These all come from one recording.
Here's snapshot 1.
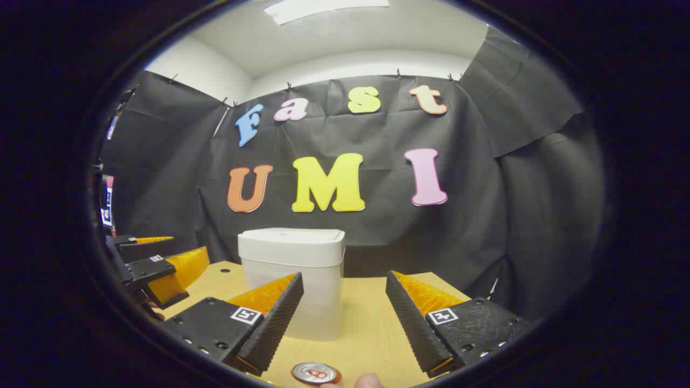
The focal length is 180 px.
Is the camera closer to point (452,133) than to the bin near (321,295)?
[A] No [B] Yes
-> [A] No
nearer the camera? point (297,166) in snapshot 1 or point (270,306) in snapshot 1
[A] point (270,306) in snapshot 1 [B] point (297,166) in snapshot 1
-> [A] point (270,306) in snapshot 1
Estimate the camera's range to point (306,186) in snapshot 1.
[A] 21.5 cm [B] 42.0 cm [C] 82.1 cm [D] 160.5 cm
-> [C] 82.1 cm
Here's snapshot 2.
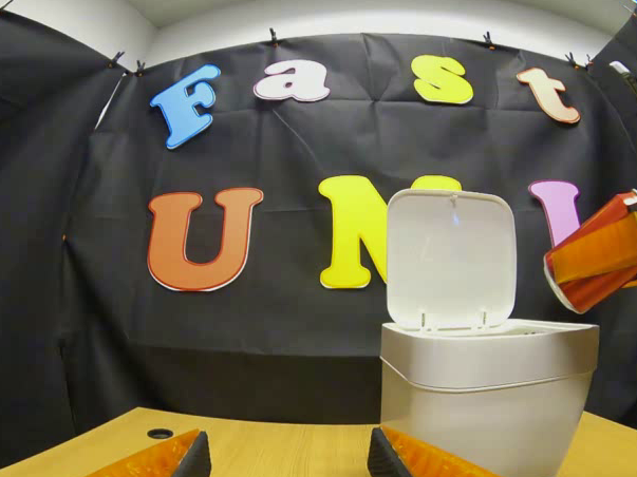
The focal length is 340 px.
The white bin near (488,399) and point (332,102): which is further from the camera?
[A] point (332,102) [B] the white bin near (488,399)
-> [A] point (332,102)
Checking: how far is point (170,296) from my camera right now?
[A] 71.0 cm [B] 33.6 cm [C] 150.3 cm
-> [A] 71.0 cm
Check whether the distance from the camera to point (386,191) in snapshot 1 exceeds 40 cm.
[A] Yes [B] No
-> [A] Yes
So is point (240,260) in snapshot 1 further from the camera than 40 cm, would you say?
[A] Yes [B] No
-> [A] Yes
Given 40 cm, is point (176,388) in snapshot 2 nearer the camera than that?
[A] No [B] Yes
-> [A] No
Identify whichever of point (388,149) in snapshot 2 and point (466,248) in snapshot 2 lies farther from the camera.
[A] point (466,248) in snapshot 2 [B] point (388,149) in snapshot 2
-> [B] point (388,149) in snapshot 2
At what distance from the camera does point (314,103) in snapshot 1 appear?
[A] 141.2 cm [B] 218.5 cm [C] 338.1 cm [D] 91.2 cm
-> [D] 91.2 cm
